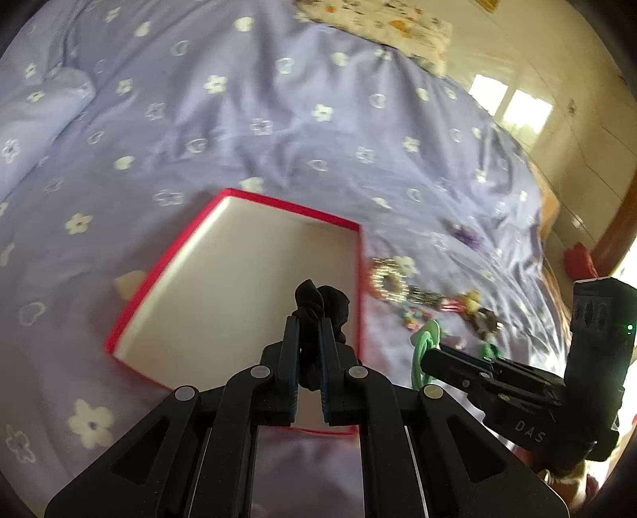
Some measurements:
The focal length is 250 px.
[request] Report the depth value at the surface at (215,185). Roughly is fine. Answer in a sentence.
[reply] The surface at (215,185) sits about 36 centimeters away.
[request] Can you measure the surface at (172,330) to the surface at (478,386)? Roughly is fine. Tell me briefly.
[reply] approx 24 centimeters
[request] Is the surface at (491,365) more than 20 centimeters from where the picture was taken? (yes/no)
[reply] No.
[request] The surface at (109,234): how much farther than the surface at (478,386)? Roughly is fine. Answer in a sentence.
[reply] The gap is 13 centimeters.
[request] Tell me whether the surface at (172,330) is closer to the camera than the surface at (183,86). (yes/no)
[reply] Yes.
